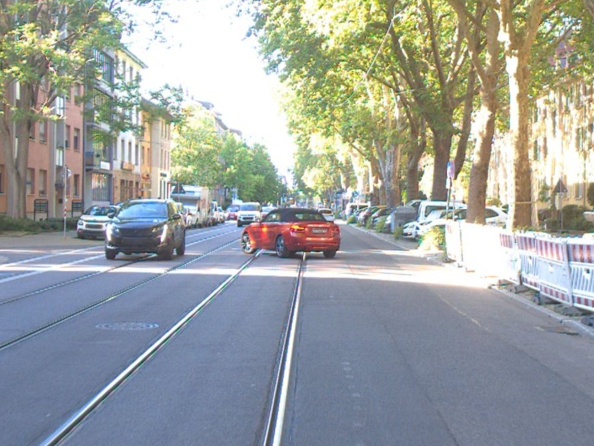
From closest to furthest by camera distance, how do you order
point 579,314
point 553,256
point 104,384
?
point 104,384 < point 579,314 < point 553,256

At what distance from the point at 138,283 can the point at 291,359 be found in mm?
10541

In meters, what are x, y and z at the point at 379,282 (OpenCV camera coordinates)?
(1.69, 1.16, 21.81)

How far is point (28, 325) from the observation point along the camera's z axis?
13.5m

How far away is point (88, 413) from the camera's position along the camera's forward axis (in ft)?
26.4

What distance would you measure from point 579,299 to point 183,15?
35127 millimetres

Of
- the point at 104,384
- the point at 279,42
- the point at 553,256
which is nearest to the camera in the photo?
the point at 104,384

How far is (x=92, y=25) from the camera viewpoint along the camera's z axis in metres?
47.8

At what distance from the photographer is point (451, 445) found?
22.5ft

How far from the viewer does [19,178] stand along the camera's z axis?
4838cm

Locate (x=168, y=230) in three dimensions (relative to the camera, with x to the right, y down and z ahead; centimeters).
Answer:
(-357, 20, 3019)

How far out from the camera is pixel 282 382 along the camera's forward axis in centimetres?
954

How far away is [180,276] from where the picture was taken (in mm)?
22892

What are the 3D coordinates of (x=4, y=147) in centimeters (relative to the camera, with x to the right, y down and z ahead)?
(-1453, -361, 5416)

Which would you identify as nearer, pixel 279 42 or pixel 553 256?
pixel 553 256

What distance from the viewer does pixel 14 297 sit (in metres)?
17.7

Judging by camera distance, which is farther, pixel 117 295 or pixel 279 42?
pixel 279 42

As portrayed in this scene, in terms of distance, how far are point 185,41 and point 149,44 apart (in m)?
3.74

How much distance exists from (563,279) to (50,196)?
50.5 meters

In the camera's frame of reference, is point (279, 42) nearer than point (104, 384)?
No

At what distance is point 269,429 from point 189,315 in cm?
771

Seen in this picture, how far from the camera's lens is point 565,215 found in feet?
208

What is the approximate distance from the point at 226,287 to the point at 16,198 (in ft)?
99.1
